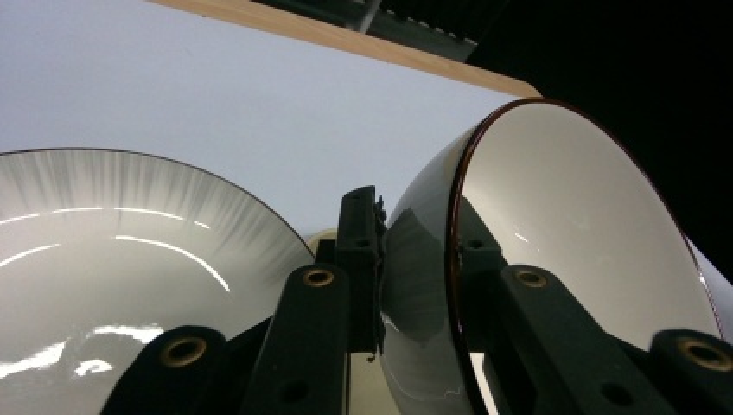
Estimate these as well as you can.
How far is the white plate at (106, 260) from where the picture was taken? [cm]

Roughly 16.6 centimetres

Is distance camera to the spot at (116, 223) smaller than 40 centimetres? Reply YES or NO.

YES

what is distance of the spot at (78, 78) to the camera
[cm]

Roughly 22.8 centimetres

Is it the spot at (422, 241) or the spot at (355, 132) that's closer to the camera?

The spot at (422, 241)

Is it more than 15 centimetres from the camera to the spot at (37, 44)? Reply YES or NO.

YES

